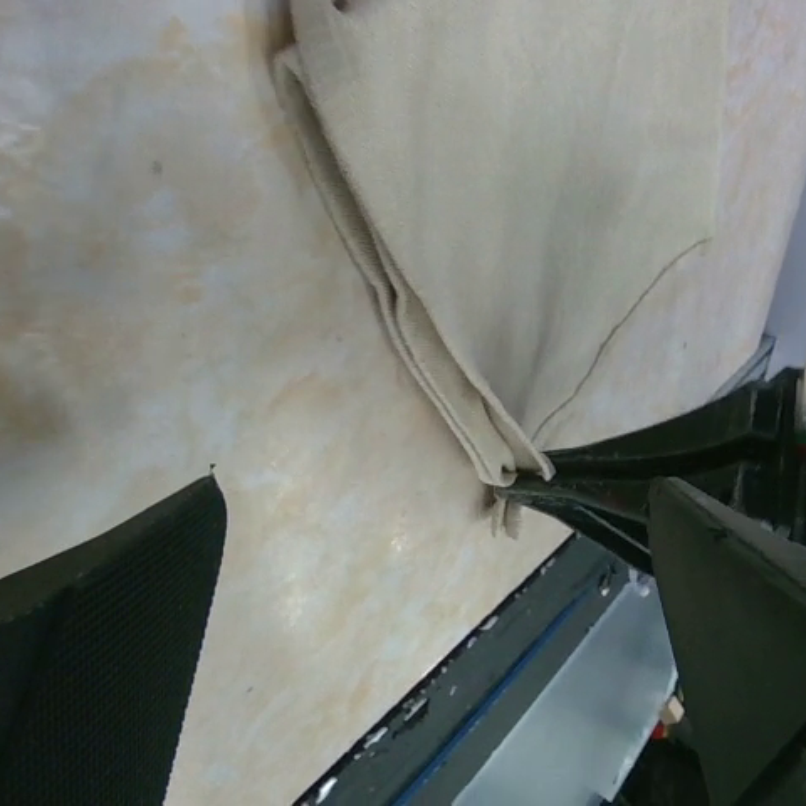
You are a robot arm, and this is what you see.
[request] Is the cloth at pixel 506,121 within 1 cm of the gripper's line of approach?
[reply] no
[request] What depth does the camera see the cloth at pixel 506,121 at?
[reply] 25.0 cm
